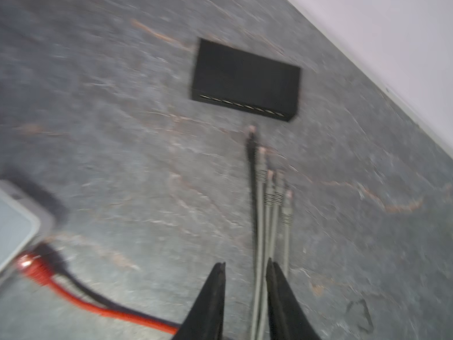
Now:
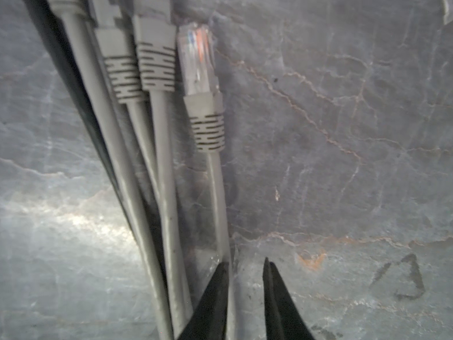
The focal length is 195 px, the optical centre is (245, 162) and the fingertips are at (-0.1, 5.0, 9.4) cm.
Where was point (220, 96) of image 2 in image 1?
[292, 209]
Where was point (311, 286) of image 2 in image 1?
[315, 305]
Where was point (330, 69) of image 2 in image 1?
[325, 207]
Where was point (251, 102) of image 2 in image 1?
[299, 212]
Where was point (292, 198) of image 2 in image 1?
[310, 253]
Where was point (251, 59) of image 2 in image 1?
[300, 199]
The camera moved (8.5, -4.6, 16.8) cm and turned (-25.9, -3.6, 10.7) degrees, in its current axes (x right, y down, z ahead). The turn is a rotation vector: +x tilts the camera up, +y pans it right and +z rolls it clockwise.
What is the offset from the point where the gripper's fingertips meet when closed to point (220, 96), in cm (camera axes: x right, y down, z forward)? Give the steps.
Match in image 1: (292, 209)
Lens distortion: small
Without the rotation = (292, 209) rotated by (25.9, 3.6, -10.7) degrees = (305, 109)
Parallax in x = 305 − 220 = 85 px
Pixels from centre = 305 − 245 = 60 px
Depth = (focal length × move right − pixels from centre × move ahead) ÷ parallax = (195 × 8.5 − 60 × 16.8) ÷ 85 = (1657.5 − 1008) ÷ 85 = 649.5 ÷ 85 = 7.6 cm
Right of the camera ≈ -1.0 cm
Down from the camera ≈ -2.4 cm
From the fingertips = (right, down, depth) − fingertips = (-1.0, -2.4, 7.6) − (-0.1, 5.0, 9.4) = (-0.9, -7.4, -1.8) cm
If I closed now, would that point be between the fingertips? no
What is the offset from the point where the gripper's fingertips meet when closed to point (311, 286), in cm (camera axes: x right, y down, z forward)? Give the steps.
Match in image 1: (315, 305)
Lens distortion: small, but non-square pixels can throw off triangulation
Estimated depth ≈ 12.2 cm
Right of the camera ≈ 4.1 cm
Down from the camera ≈ 7.3 cm
From the fingertips = (right, down, depth) − fingertips = (4.1, 7.3, 12.2) − (-0.1, 5.0, 9.4) = (4.2, 2.3, 2.8) cm
If I closed now, would that point be between the fingertips? no
